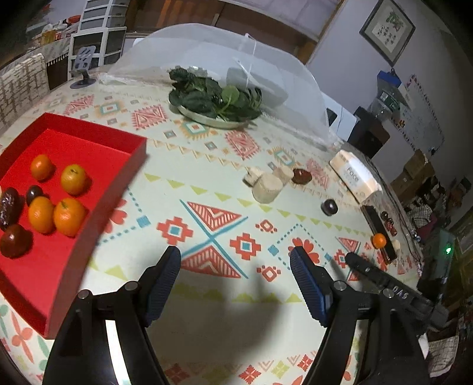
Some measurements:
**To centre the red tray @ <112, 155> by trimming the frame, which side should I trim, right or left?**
right

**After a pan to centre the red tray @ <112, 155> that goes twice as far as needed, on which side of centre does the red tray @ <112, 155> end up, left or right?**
right

